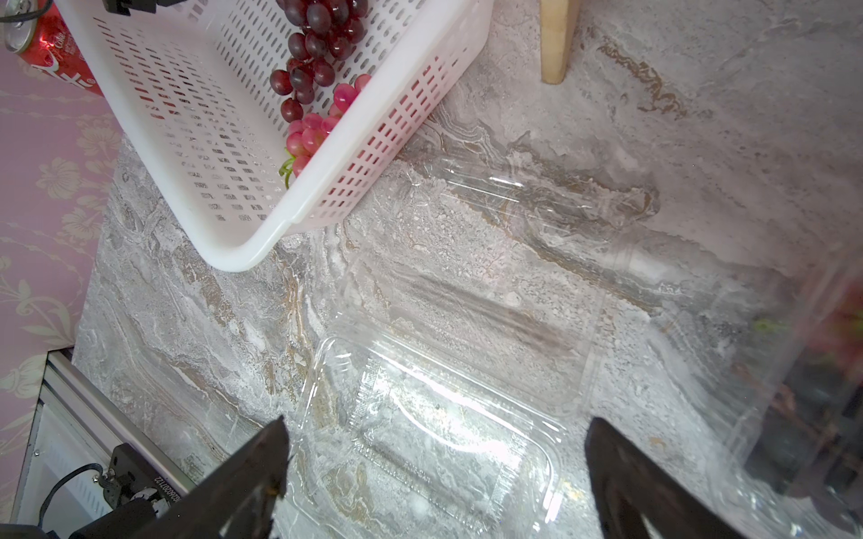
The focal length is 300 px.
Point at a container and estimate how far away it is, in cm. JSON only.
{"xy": [453, 365], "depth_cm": 23.9}
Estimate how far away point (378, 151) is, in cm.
21.9
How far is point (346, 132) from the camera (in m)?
0.151
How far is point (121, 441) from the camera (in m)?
0.386
